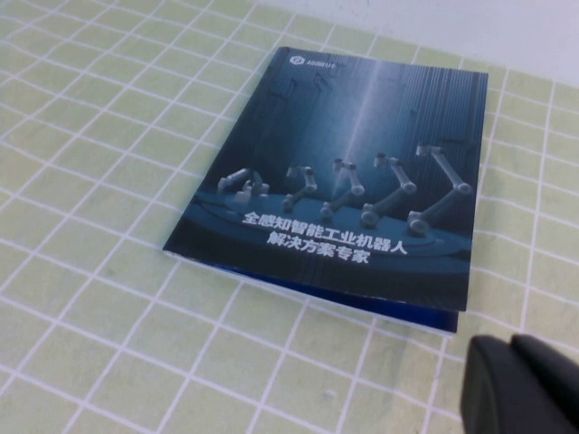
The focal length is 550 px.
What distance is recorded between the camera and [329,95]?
524 mm

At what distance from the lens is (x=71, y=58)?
1.747 ft

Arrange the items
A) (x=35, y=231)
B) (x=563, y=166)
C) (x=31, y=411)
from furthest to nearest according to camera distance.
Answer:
(x=563, y=166), (x=35, y=231), (x=31, y=411)

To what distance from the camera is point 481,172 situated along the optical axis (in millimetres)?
482

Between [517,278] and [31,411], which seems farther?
[517,278]

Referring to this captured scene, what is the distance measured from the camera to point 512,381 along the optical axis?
94 mm

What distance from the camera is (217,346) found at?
1.165 feet

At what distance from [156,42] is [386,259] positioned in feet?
1.107

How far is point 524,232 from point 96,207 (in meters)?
0.335

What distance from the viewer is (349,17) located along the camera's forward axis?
616mm

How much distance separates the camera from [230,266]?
0.391 metres

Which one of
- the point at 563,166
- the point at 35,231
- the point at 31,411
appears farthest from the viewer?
the point at 563,166

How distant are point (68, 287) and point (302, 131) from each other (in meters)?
0.235

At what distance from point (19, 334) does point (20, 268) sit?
0.172ft

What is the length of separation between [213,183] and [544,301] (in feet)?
0.866

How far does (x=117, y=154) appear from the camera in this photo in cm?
45.9

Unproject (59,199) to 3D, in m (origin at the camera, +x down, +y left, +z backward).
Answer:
(-0.023, 0.175, -0.423)

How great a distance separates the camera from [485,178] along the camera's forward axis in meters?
0.477

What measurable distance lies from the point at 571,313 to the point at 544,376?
0.339 meters

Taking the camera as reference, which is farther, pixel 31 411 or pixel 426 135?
pixel 426 135

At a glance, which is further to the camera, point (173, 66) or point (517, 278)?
point (173, 66)

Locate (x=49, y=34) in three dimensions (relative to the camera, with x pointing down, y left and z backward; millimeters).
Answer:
(-195, 239, -554)

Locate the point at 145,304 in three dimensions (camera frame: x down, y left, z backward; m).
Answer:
(0.051, 0.096, -0.371)
